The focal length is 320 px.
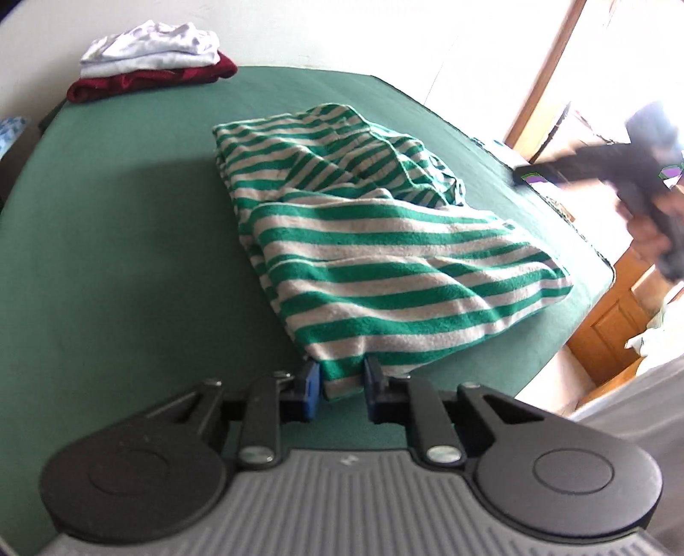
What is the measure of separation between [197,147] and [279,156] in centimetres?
13.8

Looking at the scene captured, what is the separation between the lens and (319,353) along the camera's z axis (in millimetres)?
137

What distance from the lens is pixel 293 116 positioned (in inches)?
11.13

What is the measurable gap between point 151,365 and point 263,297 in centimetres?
8.4

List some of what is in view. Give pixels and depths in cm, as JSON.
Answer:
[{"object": "green table", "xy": [107, 256], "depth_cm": 17.8}, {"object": "striped garment", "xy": [376, 256], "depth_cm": 17.0}]

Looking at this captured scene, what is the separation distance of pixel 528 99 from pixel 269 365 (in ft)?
5.29

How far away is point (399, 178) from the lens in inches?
9.70

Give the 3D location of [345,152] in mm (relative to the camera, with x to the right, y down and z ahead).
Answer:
(-6, -113, 257)

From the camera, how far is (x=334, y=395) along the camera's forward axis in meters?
0.13

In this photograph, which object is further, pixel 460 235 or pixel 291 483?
pixel 460 235

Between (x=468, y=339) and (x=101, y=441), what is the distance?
0.17 meters

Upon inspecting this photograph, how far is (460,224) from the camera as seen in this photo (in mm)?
222

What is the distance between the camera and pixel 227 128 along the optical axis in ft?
0.84

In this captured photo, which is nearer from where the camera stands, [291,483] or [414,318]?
[291,483]

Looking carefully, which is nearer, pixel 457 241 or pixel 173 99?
pixel 457 241

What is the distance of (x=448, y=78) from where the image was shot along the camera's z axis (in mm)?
904

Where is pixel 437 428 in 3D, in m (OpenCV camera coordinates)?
(0.020, 0.035, 0.070)

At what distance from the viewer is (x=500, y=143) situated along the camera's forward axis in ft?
3.96
